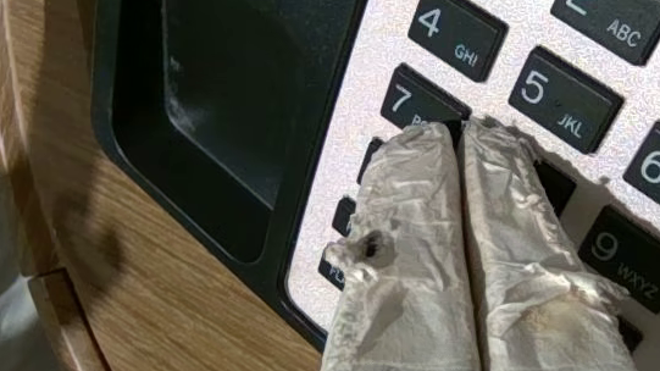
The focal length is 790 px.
Query: Which one is more distant from the lens: the spot at (531, 349) or the spot at (388, 65)? Reply in plain English.
Result: Probably the spot at (388, 65).
Query: Does the camera see the keys @ (614, 5) from a shorter distance than the spot at (67, 133)?
Result: yes
Query: Compute the depth of the spot at (564, 264) in camera coordinates. Reply in plain English.
Result: 3.6 inches from the camera.
Query: Would you say the spot at (506, 253) sits under 3 inches away from the camera?
Result: no
Query: How far off is the spot at (365, 245) from whoever took this picture? Reply in plain English.
Result: Maybe 3.8 inches.
Query: What is the distance between the camera and the spot at (262, 14)? Reply in plain English.
Result: Looks like 5.8 inches.
